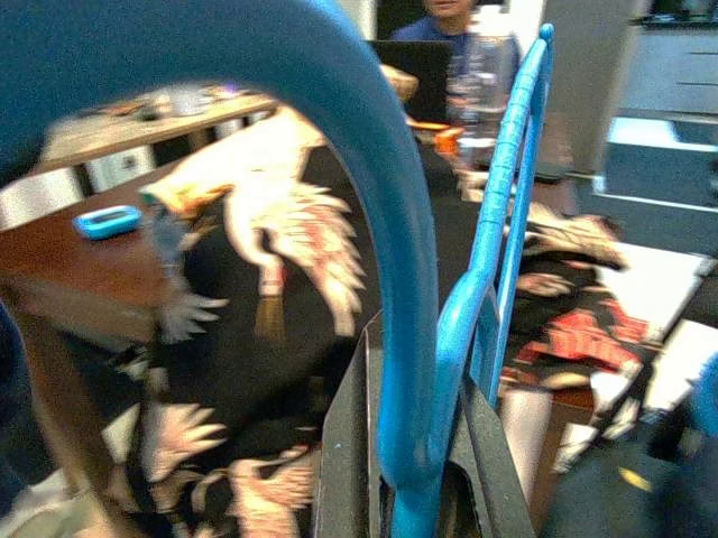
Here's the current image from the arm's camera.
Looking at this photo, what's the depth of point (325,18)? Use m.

0.042 meters.

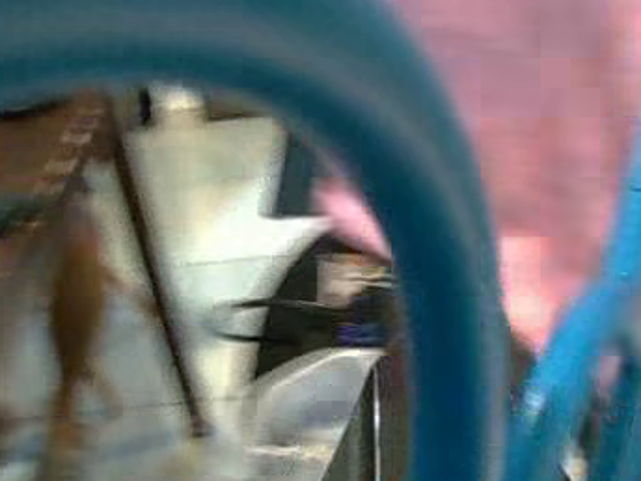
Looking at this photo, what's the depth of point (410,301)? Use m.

0.054 meters.

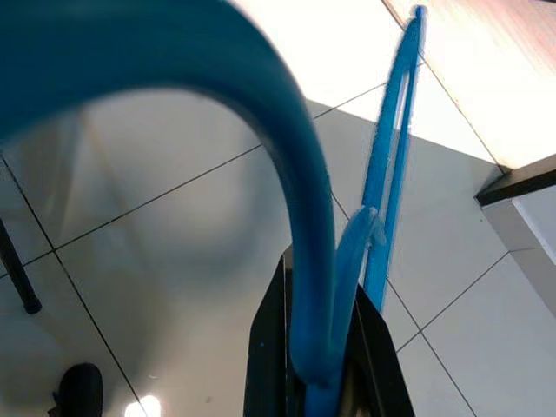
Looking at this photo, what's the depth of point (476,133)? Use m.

0.960 meters.

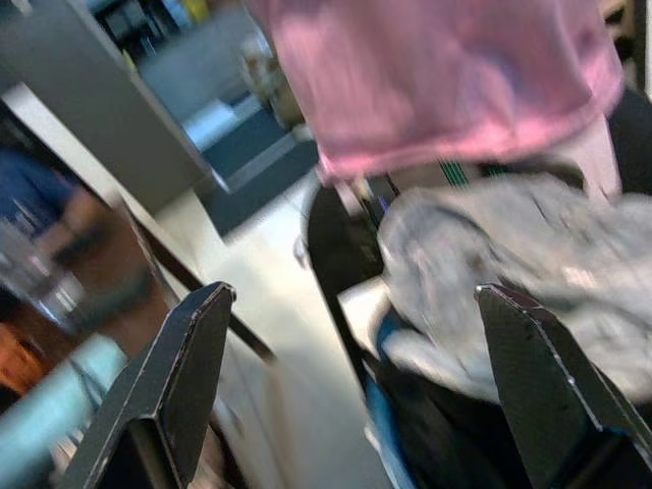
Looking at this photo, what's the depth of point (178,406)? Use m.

0.073 meters.

